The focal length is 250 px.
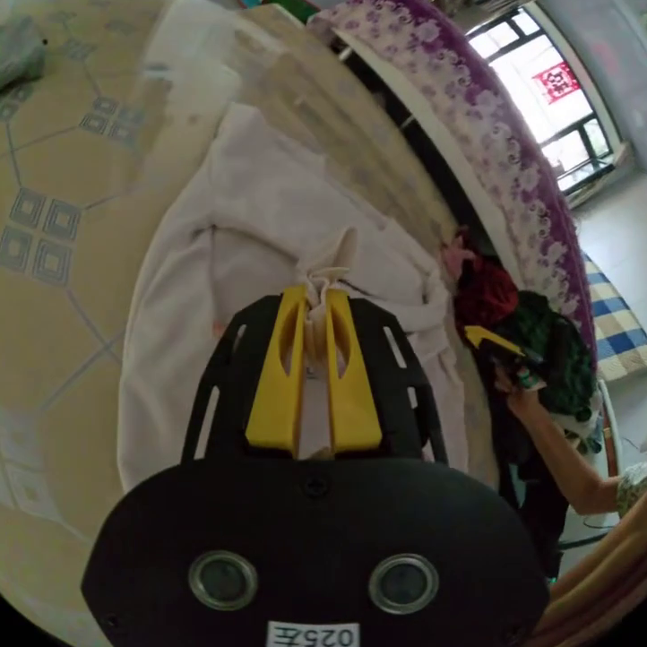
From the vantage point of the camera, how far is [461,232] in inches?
40.62

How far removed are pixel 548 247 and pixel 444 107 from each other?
0.799 m

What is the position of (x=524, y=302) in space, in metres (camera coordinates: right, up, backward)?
(0.989, 0.073, -1.005)

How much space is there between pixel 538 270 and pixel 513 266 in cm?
13.8

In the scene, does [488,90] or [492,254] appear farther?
[492,254]

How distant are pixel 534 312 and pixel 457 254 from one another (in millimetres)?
520

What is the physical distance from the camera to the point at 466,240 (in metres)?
1.027

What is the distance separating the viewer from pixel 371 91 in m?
0.761

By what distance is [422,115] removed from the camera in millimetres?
736

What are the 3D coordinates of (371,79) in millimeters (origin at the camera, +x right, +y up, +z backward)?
(202, 998, -714)

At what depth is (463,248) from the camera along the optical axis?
0.992 m

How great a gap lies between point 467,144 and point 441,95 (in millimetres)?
229

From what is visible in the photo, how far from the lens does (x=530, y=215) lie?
822 millimetres

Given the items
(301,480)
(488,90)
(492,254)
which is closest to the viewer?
(301,480)

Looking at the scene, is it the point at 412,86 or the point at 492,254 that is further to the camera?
the point at 492,254

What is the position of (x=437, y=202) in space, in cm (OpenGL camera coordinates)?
(50.7, 51.7, -95.7)

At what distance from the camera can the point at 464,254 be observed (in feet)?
3.195

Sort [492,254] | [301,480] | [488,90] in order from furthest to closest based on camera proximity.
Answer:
1. [492,254]
2. [488,90]
3. [301,480]

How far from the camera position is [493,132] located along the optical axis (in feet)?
2.212

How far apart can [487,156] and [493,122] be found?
0.494 feet

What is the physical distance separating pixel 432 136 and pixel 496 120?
0.288 m

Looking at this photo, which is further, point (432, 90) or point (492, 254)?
point (492, 254)

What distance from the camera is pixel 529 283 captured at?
101.0 cm
